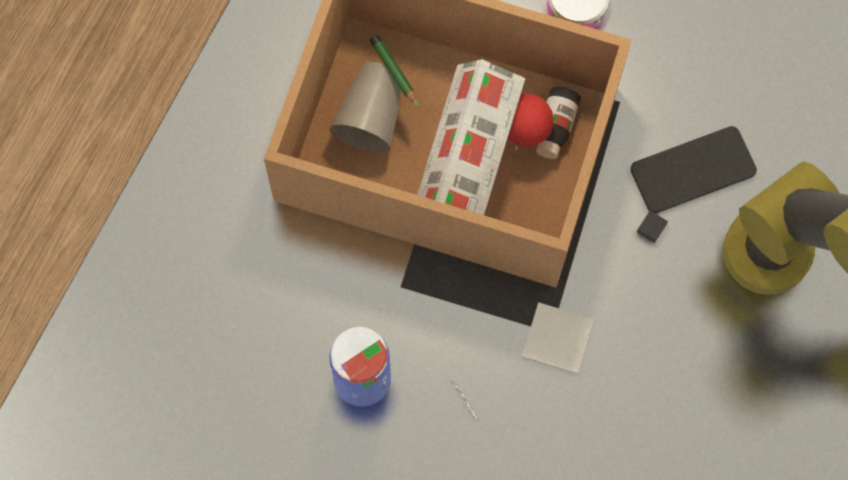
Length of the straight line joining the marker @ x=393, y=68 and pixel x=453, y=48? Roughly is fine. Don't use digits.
fourteen centimetres

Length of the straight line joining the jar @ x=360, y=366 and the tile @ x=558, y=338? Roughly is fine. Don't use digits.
thirty centimetres

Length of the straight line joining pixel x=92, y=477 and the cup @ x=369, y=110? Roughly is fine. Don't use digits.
sixty centimetres

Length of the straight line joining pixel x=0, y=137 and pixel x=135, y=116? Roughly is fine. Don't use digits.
twenty-six centimetres

